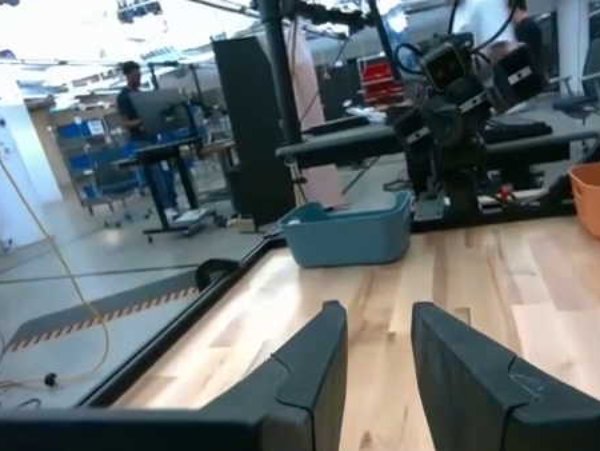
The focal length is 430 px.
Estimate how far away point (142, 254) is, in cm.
427.0
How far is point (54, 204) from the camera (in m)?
5.240
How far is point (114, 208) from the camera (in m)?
5.434
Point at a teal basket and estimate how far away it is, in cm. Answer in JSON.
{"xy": [339, 239], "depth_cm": 64.8}
